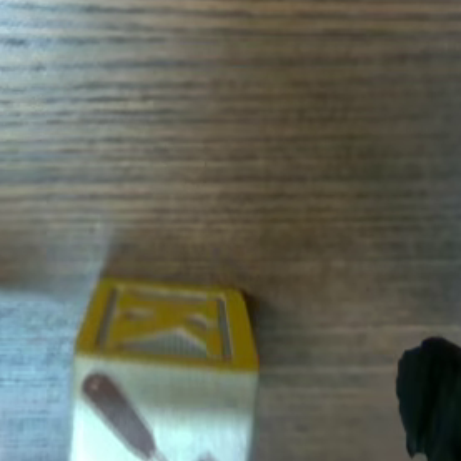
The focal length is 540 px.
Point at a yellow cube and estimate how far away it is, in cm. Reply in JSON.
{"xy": [165, 350], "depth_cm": 8.7}
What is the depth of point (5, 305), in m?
0.12
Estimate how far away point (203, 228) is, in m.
0.11
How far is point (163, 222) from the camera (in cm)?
10.9
